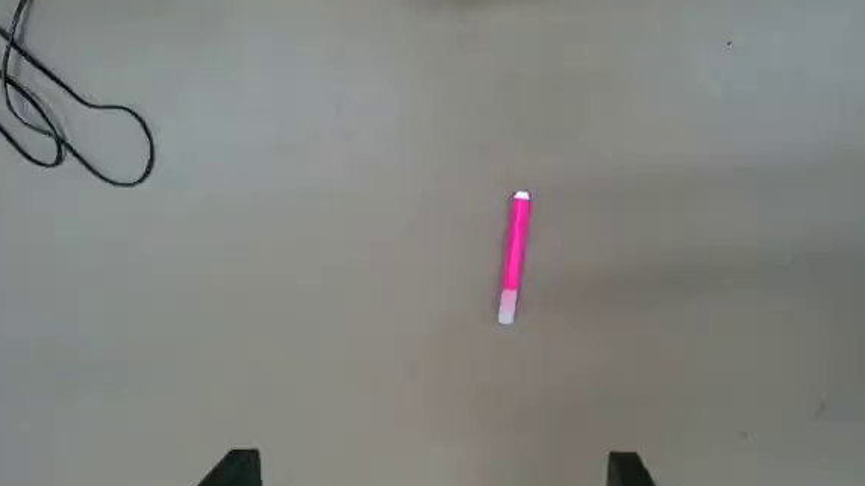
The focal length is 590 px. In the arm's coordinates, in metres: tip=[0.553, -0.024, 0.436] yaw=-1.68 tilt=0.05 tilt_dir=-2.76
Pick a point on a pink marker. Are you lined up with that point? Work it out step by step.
Pink marker: at (521, 200)
Going straight down, the gripper lands at: (457, 245)
Offset right in the picture ≈ 0.063 m
Offset up in the picture ≈ 0.045 m
Picture right, in the arm's axes = (cos(yaw), sin(yaw)) = (cos(-1.68), sin(-1.68)) = (-0.109, -0.994)
Picture up, in the arm's axes = (-sin(yaw), cos(yaw)) = (0.994, -0.109)
Move = offset right × picture right + offset up × picture up = 0.063 × (-0.109, -0.994) + 0.045 × (0.994, -0.109) = (0.038, -0.068) m
Goal = tip + move = (0.553, -0.024) + (0.038, -0.068) = (0.591, -0.092) m
Distance to move = √(0.038² + (-0.068)²) = 0.078 m
Lined up (within 0.02 m)? 0.078 ≥ 0.02, so no
